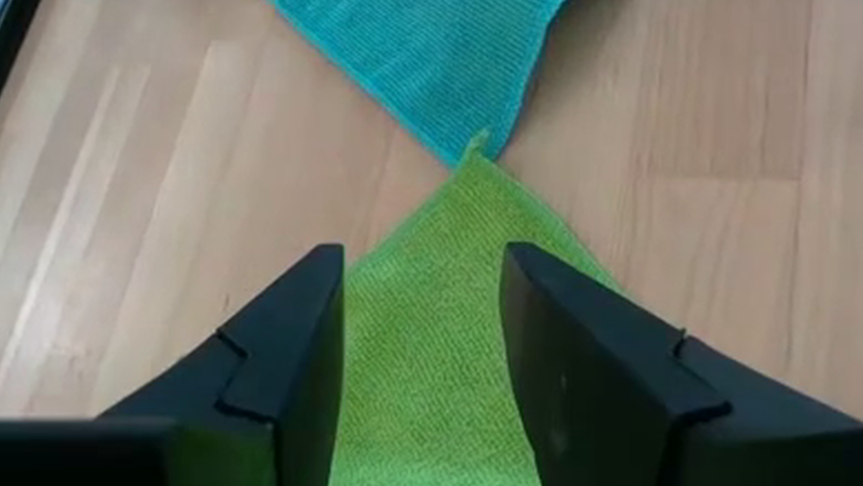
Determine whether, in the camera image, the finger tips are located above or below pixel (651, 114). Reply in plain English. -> In the camera image, the finger tips are below pixel (651, 114).
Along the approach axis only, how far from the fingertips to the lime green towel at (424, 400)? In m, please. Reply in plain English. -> The axial distance from the jaws to the lime green towel at (424, 400) is 0.096 m.
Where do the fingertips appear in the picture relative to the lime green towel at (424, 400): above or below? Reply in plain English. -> The fingertips appear above the lime green towel at (424, 400) in the picture.
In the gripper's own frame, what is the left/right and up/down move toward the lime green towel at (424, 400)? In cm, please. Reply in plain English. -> The in-plane displacement from the gripper axis to the lime green towel at (424, 400) amounts to 1.3 cm to the right and 9.7 cm down.
